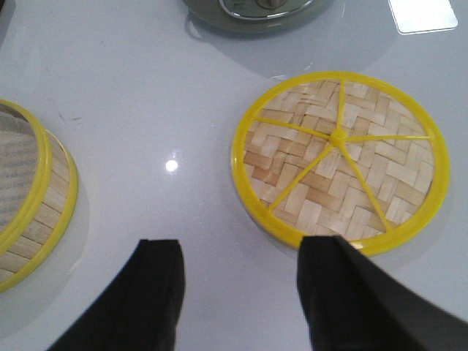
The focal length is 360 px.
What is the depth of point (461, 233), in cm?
35.2
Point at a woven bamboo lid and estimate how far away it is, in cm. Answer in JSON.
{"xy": [338, 155], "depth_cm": 36.1}
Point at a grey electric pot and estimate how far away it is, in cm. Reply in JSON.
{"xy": [244, 16], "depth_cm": 44.2}
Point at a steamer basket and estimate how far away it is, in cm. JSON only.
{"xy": [38, 170], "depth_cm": 35.4}
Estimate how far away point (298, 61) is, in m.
0.47
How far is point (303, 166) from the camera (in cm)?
36.3
